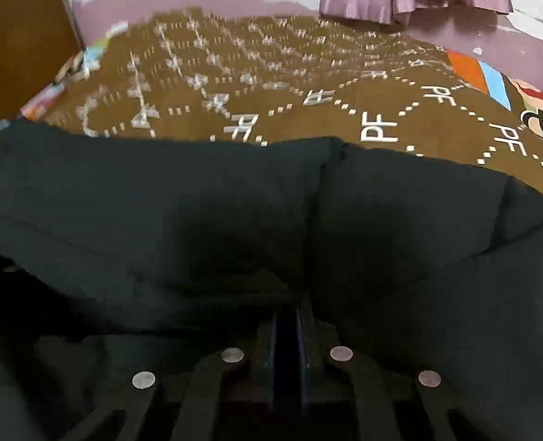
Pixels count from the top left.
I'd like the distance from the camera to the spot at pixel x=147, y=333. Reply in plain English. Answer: The spot at pixel x=147, y=333 sits 0.104 m from the camera.
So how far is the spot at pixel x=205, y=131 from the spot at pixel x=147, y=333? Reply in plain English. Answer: The segment joining the spot at pixel x=205, y=131 and the spot at pixel x=147, y=333 has a length of 0.195 m.
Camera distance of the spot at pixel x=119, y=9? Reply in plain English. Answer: The picture puts the spot at pixel x=119, y=9 at a depth of 0.777 m.
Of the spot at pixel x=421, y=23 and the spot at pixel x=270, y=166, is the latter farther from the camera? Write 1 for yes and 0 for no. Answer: 0
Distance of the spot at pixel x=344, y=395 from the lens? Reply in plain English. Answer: Measured from the camera, the spot at pixel x=344, y=395 is 0.062 m away.
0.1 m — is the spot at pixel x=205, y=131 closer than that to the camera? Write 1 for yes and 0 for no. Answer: 0
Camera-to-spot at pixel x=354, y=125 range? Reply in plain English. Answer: The spot at pixel x=354, y=125 is at a depth of 0.214 m.
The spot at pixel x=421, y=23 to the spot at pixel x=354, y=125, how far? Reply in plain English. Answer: Measured in 3D, the distance from the spot at pixel x=421, y=23 to the spot at pixel x=354, y=125 is 0.741 m.
